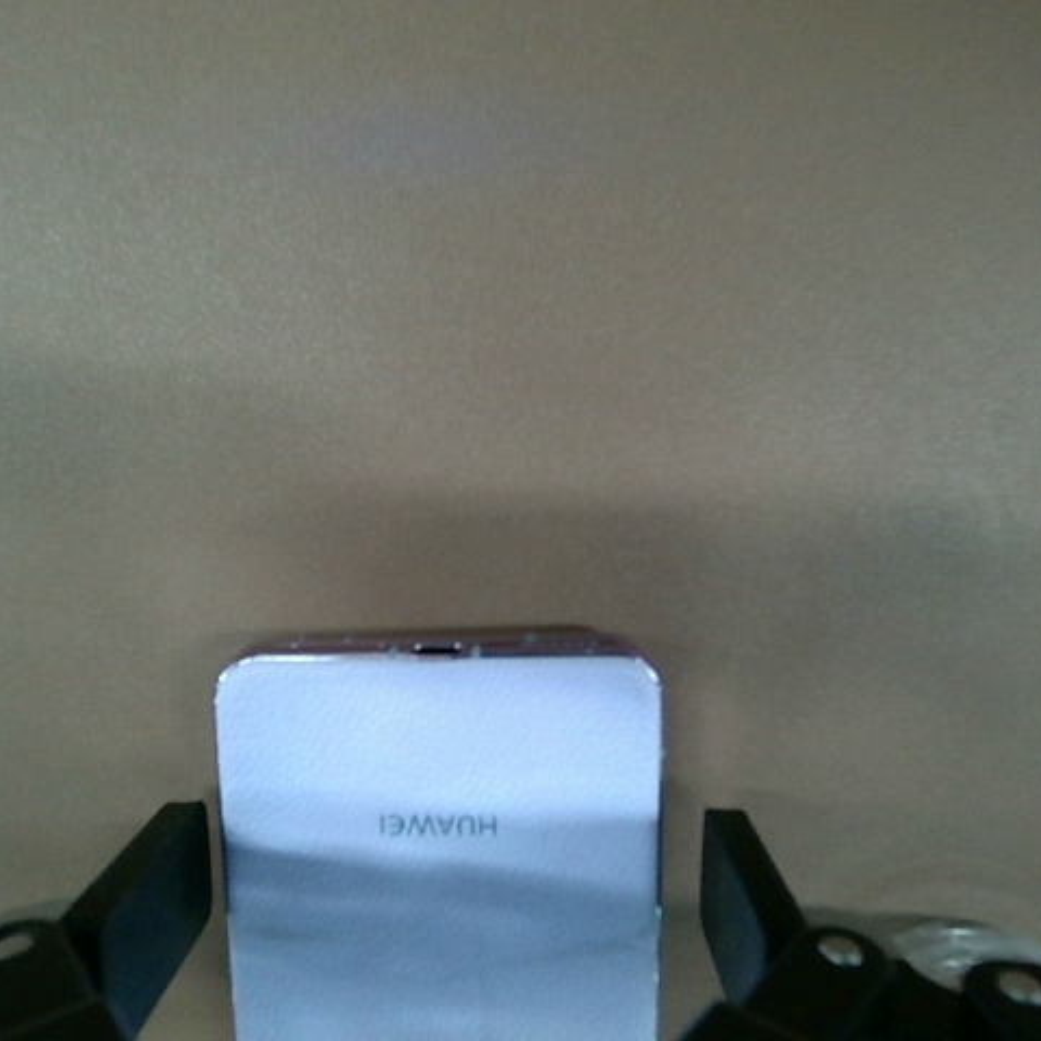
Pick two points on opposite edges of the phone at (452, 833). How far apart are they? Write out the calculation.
True size ~ 7.3 cm
Endpoints: (224, 833), (658, 833)
Apparent size = 658 - 224 = 434 px
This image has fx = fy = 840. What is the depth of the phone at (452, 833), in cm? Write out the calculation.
Distance from the camera = focal length * true size / apparent size = 840 * 7.3 / 434 = 14.1 cm
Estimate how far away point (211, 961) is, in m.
0.16
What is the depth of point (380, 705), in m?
0.14
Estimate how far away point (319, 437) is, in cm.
14.8
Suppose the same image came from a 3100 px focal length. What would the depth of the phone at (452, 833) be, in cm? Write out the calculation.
Distance from the camera = focal length * true size / apparent size = 3100 * 7.3 / 434 = 52.1 cm
